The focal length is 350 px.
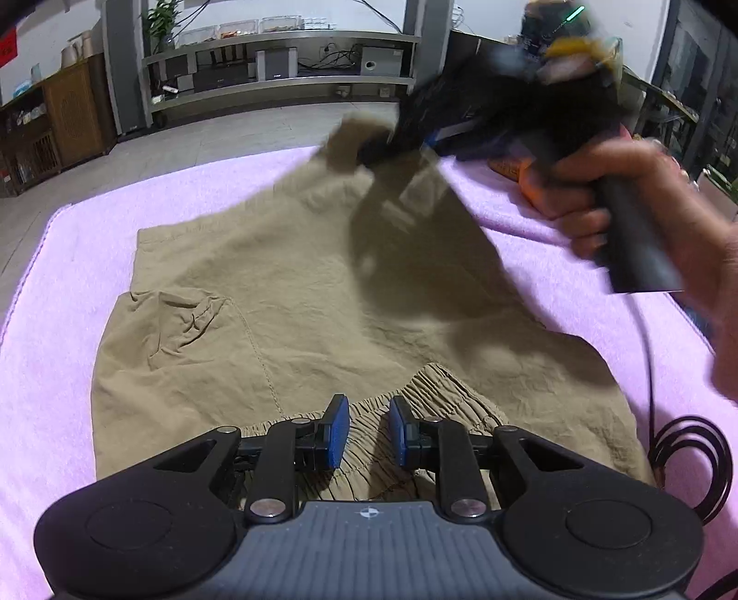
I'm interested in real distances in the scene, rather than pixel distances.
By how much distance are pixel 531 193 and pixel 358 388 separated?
27.8cm

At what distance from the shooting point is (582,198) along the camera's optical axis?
0.508ft

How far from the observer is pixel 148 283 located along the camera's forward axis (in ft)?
0.69

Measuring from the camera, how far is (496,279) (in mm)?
233

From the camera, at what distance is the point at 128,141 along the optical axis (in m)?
1.48

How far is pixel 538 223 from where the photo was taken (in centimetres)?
30.8

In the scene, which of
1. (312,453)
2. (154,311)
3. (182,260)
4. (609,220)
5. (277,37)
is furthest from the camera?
(277,37)

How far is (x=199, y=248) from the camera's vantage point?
0.24m

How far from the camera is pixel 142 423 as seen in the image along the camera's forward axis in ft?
0.48

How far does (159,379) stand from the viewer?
0.17 metres

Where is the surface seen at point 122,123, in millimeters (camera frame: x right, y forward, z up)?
(-1501, 1389, 1227)

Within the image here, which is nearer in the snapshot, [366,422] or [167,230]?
[366,422]

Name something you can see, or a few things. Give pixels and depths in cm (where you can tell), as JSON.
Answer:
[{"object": "gathered elastic waistband", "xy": [446, 399], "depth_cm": 15.2}, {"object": "black cable", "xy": [692, 462]}, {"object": "lilac fleece blanket", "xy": [60, 286]}]

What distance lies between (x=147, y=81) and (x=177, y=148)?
632 millimetres

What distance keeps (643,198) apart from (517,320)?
0.370ft

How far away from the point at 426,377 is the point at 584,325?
0.15m

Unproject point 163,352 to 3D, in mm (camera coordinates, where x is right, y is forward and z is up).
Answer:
(-124, 178, -16)

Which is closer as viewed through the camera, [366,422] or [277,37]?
[366,422]
